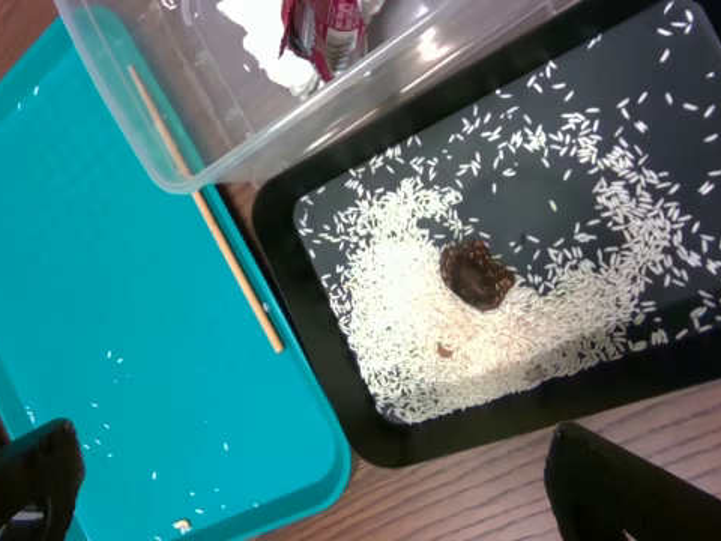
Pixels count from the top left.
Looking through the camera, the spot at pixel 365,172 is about 12.3 inches away.
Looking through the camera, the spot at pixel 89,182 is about 14.6 inches away.
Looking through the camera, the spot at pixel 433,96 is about 11.2 inches away.
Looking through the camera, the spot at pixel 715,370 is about 9.8 inches away.
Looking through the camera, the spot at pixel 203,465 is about 14.6 inches away.
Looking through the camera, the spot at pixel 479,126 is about 11.5 inches away.
